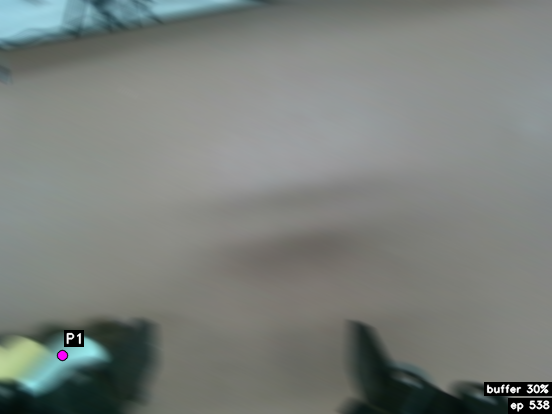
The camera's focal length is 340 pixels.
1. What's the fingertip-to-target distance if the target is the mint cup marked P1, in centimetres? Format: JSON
{"answer_cm": 40}
